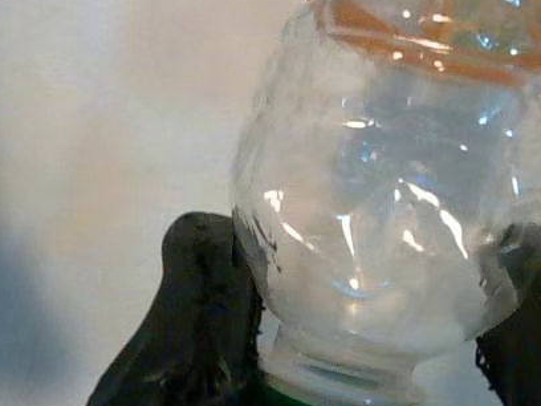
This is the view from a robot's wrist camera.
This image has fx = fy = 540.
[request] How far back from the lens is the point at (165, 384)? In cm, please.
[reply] 6.2
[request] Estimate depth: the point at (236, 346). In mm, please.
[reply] 71
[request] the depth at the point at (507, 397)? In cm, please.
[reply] 7.7
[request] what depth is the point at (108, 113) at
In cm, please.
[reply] 18.7
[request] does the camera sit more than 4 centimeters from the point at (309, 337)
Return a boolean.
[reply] true
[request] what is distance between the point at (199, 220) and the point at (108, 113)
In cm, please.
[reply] 11.6
